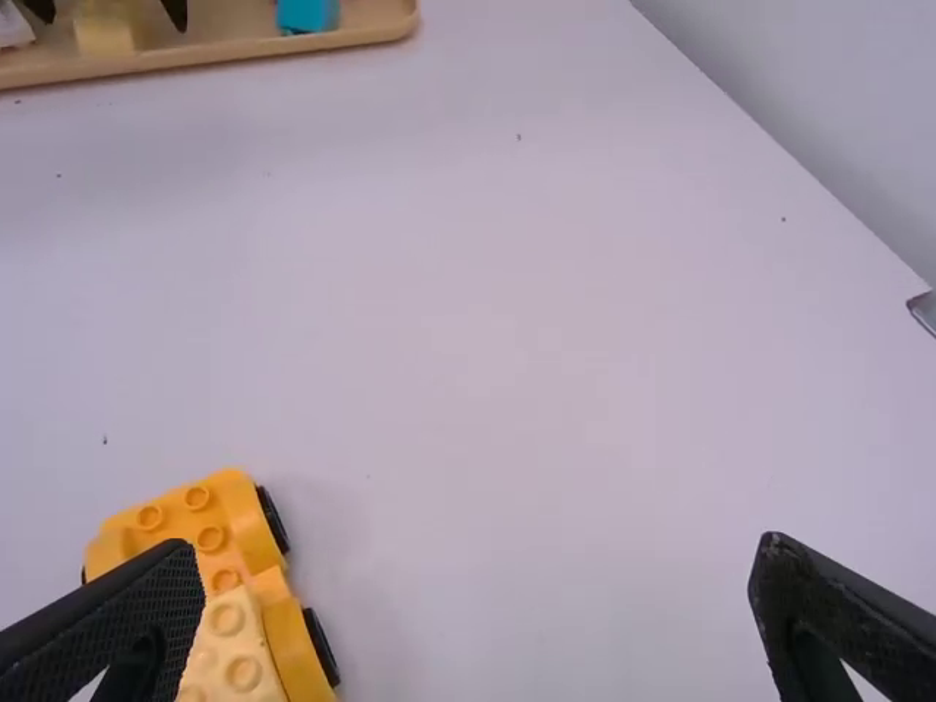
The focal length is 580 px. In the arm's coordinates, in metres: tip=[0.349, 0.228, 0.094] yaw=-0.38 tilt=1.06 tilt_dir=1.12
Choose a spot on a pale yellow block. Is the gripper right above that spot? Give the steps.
Pale yellow block: at (228, 666)
Where the gripper would land: (432, 666)
Gap right in the picture: about -0.060 m
Gap up in the picture: about -0.004 m
Picture right, in the arm's axes = (cos(yaw), sin(yaw)) = (cos(-0.38), sin(-0.38)) = (0.929, -0.371)
Picture up, in the arm's axes = (-sin(yaw), cos(yaw)) = (0.371, 0.929)
Move = gap right * picture right + gap up * picture up = -0.060 * (0.929, -0.371) + (-0.004) * (0.371, 0.929) = (-0.057, 0.019) m
Target = tip + move = (0.349, 0.228) + (-0.057, 0.019) = (0.292, 0.247) m
Length of the move = sqrt((-0.057)^2 + 0.019^2) = 0.060 m
Lined up (within 0.02 m)? 0.060 >= 0.02, so no
